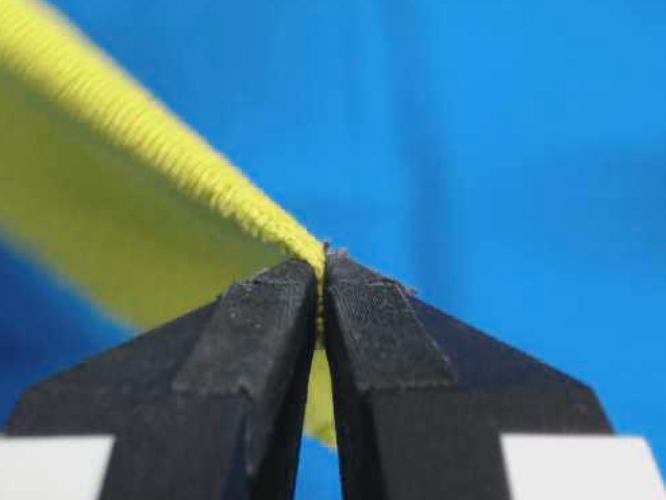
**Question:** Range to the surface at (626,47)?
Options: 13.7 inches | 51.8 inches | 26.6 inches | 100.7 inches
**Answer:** 13.7 inches

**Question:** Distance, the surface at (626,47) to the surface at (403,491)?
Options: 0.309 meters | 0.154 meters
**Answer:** 0.309 meters

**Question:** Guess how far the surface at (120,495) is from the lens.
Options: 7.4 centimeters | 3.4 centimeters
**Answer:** 7.4 centimeters

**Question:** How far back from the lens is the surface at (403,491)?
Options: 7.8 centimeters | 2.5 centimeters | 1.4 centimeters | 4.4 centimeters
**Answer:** 7.8 centimeters

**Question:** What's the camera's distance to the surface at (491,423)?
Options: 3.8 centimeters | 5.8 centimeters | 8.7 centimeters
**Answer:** 8.7 centimeters

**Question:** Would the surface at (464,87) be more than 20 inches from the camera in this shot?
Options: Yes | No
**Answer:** No

